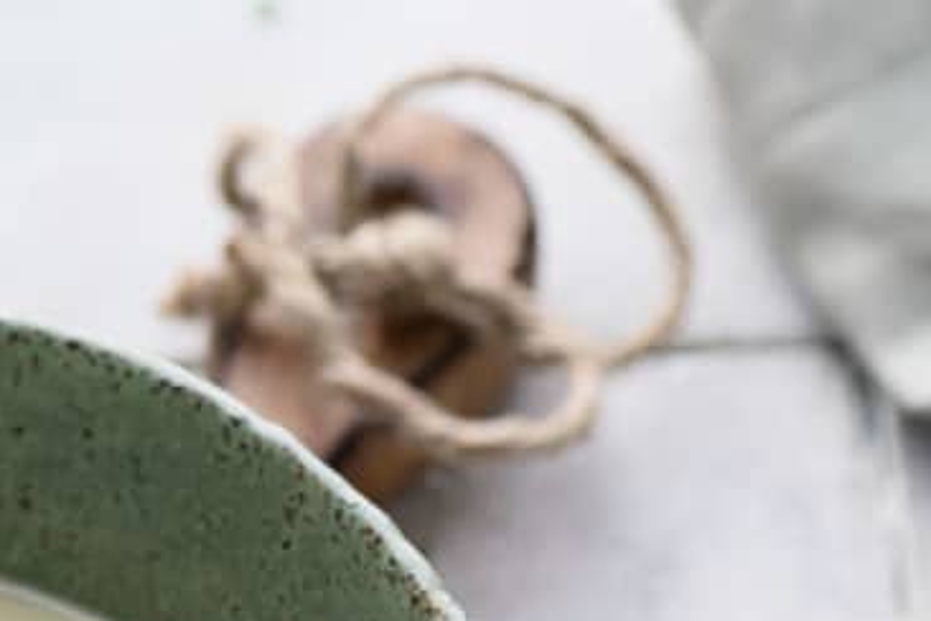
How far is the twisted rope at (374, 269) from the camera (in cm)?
70.3
